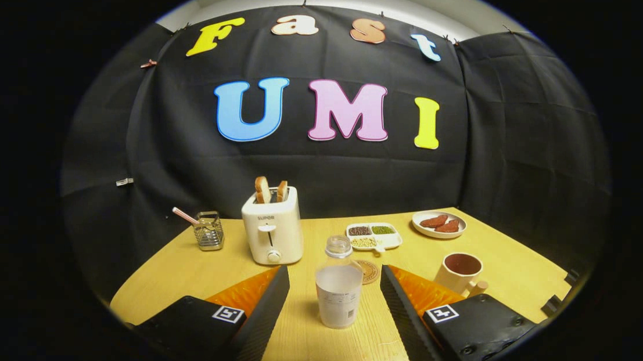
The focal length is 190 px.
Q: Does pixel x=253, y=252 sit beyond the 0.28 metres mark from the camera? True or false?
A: True
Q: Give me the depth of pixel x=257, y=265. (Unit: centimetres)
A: 38.9 centimetres
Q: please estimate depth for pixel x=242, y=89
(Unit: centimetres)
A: 63.4 centimetres
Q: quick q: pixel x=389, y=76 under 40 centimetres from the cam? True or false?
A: False
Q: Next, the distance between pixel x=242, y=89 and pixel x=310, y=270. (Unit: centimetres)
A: 75.7 centimetres
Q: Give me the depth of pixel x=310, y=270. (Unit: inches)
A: 14.8 inches
